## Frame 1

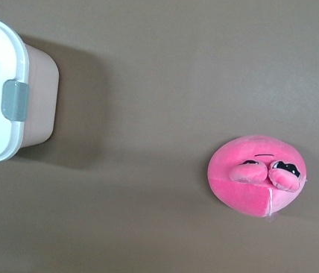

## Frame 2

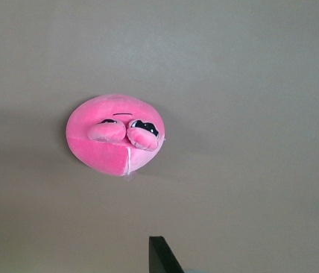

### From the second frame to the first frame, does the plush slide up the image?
No.

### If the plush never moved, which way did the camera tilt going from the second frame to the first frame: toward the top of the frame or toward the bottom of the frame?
Toward the top of the frame.

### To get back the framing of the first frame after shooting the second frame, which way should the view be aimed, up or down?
Up.

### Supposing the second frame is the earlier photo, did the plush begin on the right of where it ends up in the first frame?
No.

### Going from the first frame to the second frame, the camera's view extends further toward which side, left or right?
Right.

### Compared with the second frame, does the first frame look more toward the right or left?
Left.

